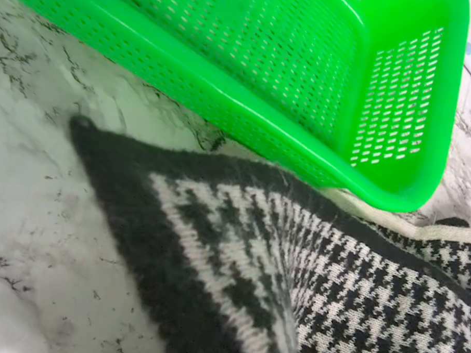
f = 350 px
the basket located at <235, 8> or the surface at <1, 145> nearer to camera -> The surface at <1, 145>
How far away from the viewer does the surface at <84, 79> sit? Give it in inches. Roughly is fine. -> 10 in
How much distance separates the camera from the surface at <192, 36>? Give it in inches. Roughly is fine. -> 12 in
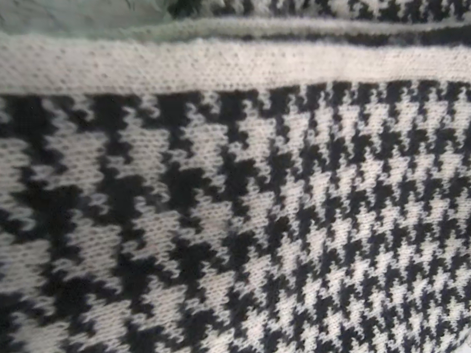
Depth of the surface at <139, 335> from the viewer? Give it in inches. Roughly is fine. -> 5 in
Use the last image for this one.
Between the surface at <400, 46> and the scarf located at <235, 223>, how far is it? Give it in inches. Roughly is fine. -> 4 in
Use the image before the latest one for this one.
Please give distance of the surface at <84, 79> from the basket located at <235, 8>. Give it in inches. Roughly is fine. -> 6 in
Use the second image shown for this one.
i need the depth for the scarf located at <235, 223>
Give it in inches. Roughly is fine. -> 6 in
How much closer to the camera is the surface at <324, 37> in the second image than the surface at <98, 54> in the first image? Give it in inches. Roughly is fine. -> 5 in
